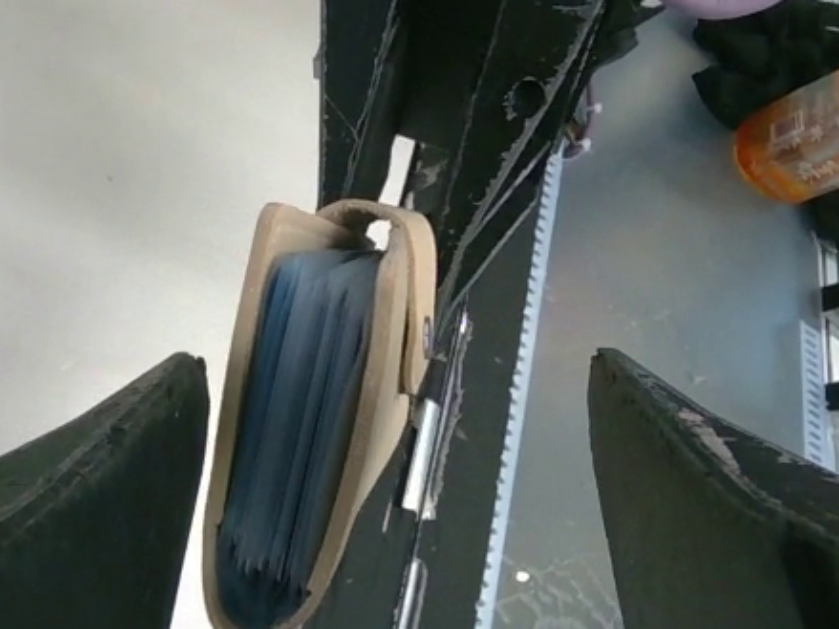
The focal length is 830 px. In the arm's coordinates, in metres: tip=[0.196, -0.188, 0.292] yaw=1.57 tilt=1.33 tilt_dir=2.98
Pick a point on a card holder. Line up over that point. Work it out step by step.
Card holder: at (339, 297)
Going straight down, the gripper lands at: (46, 511)
Offset right in the image ≈ -0.015 m, after correcting for the viewing angle (in raw pixels, the point is right of the landing spot)
Offset up in the image ≈ 0.007 m
Image right, in the arm's axes = (cos(yaw), sin(yaw)) = (cos(1.57), sin(1.57)) = (0.001, 1.000)
Image up, in the arm's axes = (-sin(yaw), cos(yaw)) = (-1.000, 0.001)
Move = offset right * image right + offset up * image up = -0.015 * (0.001, 1.000) + 0.007 * (-1.000, 0.001) = (-0.007, -0.015) m
Target = tip + move = (0.196, -0.188) + (-0.007, -0.015) = (0.189, -0.203) m
Length of the move = sqrt((-0.007)^2 + (-0.015)^2) = 0.017 m
Lined up to begin with (within 0.02 m)? 0.017 < 0.02, so yes
